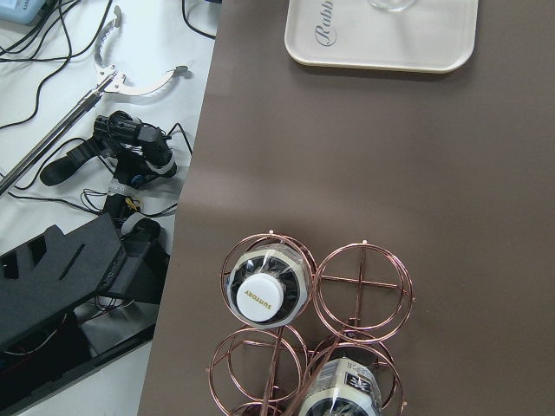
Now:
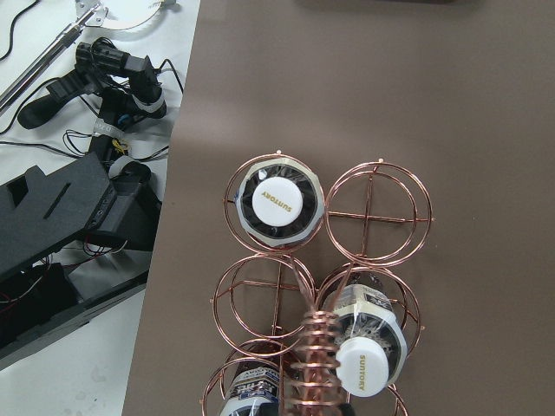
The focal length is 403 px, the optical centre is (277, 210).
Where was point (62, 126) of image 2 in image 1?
[81, 183]
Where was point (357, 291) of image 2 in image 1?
[340, 370]
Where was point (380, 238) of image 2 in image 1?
[373, 302]
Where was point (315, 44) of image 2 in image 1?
[312, 118]
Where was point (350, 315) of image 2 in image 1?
[329, 399]
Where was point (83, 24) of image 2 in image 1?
[102, 90]
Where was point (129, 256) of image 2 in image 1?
[139, 307]
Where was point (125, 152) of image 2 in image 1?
[137, 209]
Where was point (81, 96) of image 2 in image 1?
[99, 156]
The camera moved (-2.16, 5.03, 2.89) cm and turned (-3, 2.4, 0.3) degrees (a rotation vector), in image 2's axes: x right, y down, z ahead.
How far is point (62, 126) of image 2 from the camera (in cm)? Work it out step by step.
Match in image 1: (81, 183)
Lens distortion: small
Corrected for the turn = (81, 183) rotated by (3, -2.4, -0.3) degrees = (58, 162)
Disparity in y = 162 - 126 = 36 px
Pixels from centre = 162 - 210 = -48 px
Depth = (focal length × move down - pixels from centre × move ahead) / disparity = (403 × 5.03 - (-48) × 2.89) / 36 = (2027.09 - (-138.72)) / 36 = 2165.81 / 36 = 60.2 cm
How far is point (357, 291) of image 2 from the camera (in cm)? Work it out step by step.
Match in image 1: (340, 370)
Lens distortion: small
Corrected for the turn = (340, 370) rotated by (3, -2.4, -0.3) degrees = (323, 345)
Disparity in y = 345 - 291 = 54 px
Pixels from centre = 345 - 210 = 135 px
Depth = (focal length × move down - pixels from centre × move ahead) / disparity = (403 × 5.03 - 135 × 2.89) / 54 = (2027.09 - 390.15) / 54 = 1636.94 / 54 = 30.3 cm
